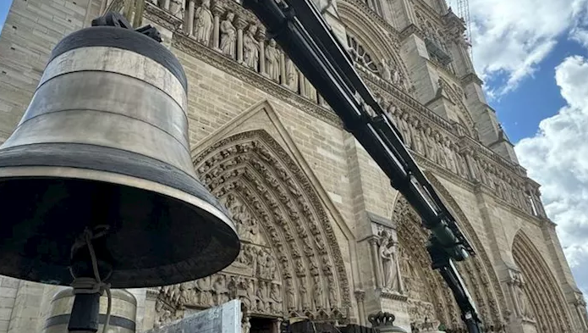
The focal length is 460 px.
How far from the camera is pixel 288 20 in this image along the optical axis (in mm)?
5804

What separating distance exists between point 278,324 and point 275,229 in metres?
2.05

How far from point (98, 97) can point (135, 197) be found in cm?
48

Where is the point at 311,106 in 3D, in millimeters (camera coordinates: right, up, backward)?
(437, 1534, -11771)

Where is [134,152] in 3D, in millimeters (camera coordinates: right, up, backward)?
(-614, 54, -1762)

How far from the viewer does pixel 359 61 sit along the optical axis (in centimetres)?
1719

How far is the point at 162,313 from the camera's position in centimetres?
719

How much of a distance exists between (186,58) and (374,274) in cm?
589

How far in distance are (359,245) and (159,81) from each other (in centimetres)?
885

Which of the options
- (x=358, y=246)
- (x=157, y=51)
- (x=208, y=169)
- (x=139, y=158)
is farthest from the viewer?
(x=358, y=246)

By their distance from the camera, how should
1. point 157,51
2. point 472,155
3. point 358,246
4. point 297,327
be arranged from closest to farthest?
point 157,51 → point 297,327 → point 358,246 → point 472,155

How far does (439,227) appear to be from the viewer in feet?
27.6

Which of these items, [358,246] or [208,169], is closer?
[208,169]

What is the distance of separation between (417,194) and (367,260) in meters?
2.89

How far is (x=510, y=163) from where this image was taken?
21.1 metres

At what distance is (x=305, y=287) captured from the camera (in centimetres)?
980

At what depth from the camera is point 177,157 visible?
200 centimetres

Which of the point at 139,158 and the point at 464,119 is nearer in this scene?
the point at 139,158

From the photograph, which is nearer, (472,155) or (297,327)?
(297,327)

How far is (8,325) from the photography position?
601 cm

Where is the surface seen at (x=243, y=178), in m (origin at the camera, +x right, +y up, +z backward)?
(-1.10, -0.24, -9.93)

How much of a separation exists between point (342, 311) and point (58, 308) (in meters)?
7.58

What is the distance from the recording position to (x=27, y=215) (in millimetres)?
2141
